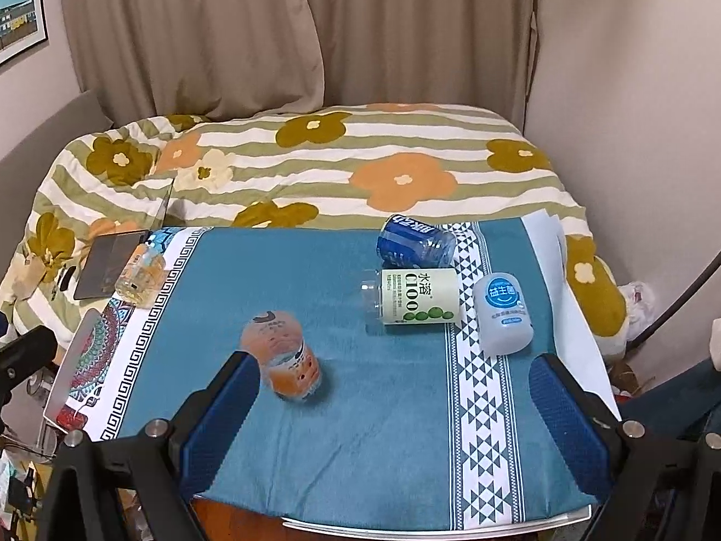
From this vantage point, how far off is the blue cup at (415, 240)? 40.7 cm.
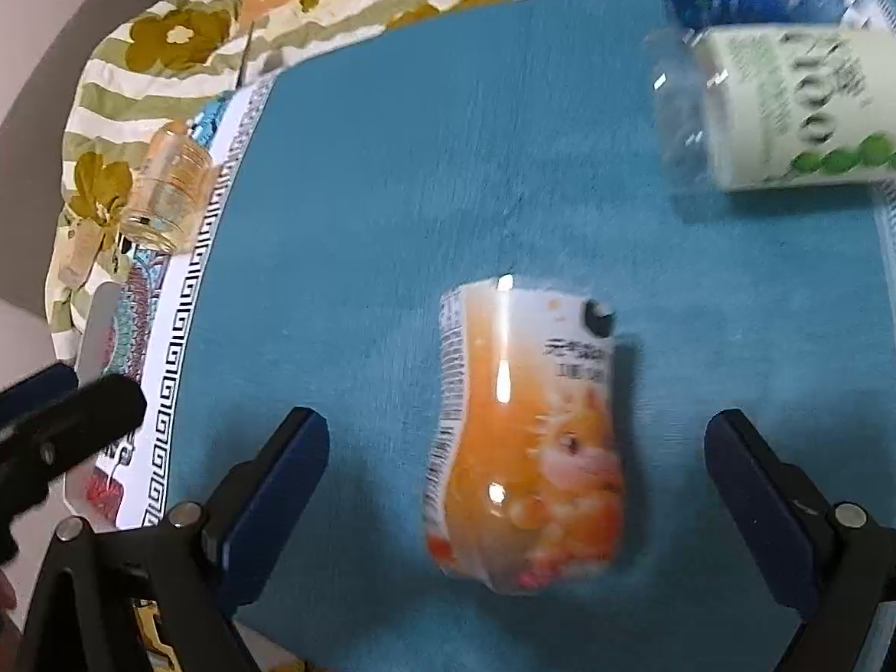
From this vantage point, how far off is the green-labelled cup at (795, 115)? 12.4 cm.
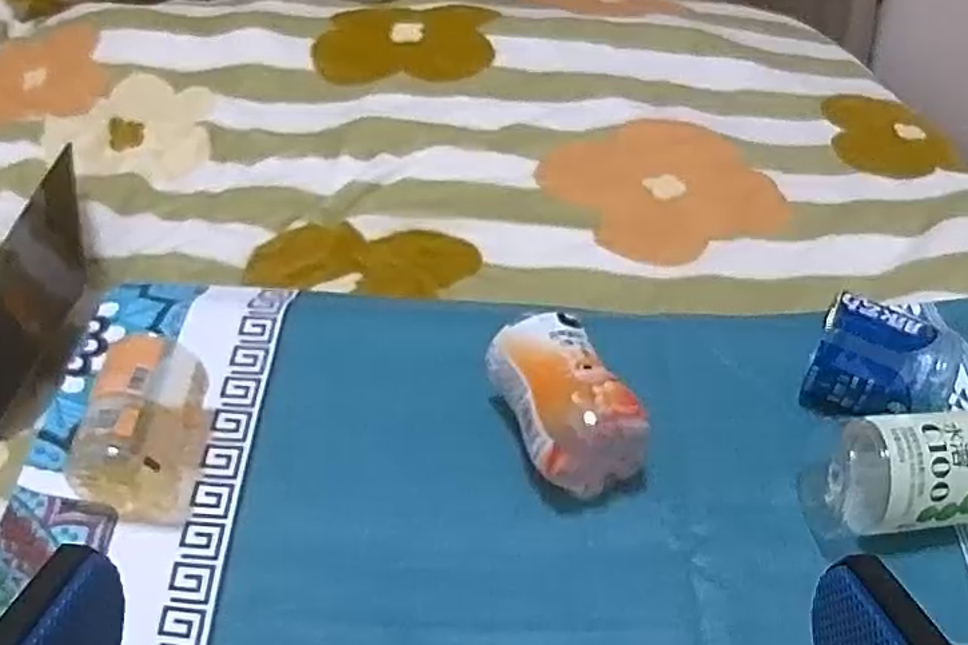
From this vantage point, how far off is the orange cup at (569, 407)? 38.7 cm.
